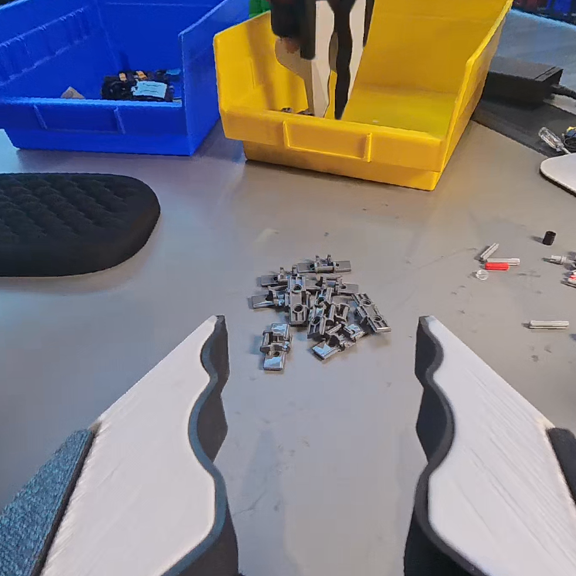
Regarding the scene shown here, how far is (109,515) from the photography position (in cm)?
7.1

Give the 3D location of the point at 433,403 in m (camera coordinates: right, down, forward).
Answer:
(0.032, 0.026, 0.098)

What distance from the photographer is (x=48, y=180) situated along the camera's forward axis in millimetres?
428

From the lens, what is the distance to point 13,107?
0.483m

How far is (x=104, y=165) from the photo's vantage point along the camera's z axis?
19.57 inches

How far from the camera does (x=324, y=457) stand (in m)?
0.217

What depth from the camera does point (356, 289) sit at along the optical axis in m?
0.318

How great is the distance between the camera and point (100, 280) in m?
0.345

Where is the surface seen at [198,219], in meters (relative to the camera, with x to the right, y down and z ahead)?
(-0.071, -0.051, 0.409)

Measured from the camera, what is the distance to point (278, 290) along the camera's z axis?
31.7 centimetres

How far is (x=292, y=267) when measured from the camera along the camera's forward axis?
346mm

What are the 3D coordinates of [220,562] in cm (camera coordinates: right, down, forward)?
(-1.0, 4.2, 6.6)
